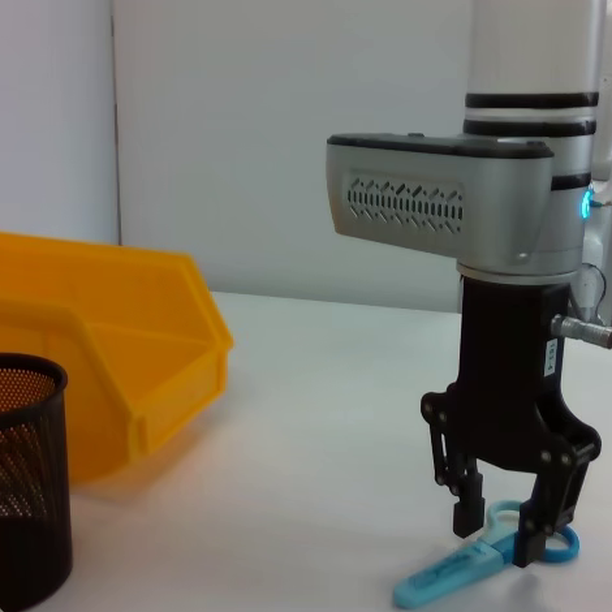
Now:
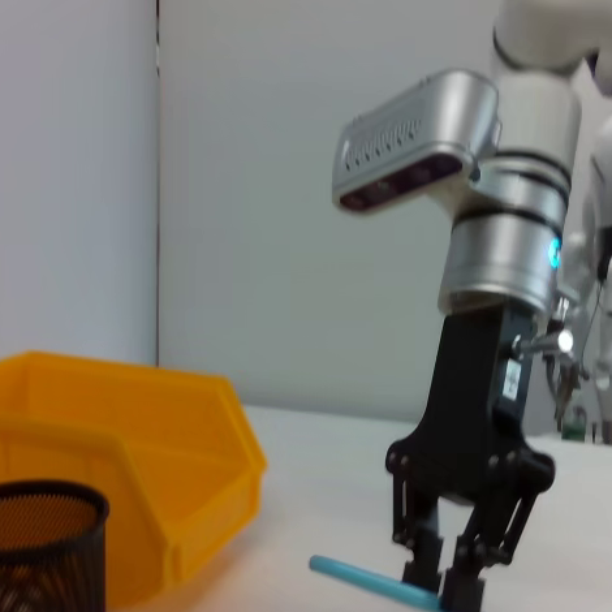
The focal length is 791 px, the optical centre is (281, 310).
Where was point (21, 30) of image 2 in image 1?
out of view
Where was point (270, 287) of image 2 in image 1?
[235, 168]
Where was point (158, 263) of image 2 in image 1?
[117, 144]
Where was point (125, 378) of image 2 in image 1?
[83, 256]
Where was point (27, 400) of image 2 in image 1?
out of view
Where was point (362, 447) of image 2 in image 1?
[330, 329]
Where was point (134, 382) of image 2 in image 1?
[93, 259]
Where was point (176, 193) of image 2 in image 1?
[133, 67]
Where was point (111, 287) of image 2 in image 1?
[67, 166]
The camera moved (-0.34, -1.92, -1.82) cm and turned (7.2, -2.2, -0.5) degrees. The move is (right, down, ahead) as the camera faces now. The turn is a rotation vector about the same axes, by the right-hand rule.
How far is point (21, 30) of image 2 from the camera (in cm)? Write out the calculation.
Same point in image 1: out of view, so can't triangulate
Depth: about 65.0 cm
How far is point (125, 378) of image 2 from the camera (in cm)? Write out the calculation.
Same point in image 1: (83, 256)
Lens distortion: small
Without the rotation = (83, 256) rotated by (-7.2, 2.2, 0.5) degrees = (115, 354)
Shift in y = 354 - 378 = -24 px
Pixels from centre = 354 - 310 = 44 px
Depth = (focal length * move down - pixels from centre * move ahead) / shift = (791 * (-1.92) - 44 * (-1.82)) / (-24) = (-1518.72 - (-80.08)) / (-24) = -1438.64 / (-24) = 59.9 cm
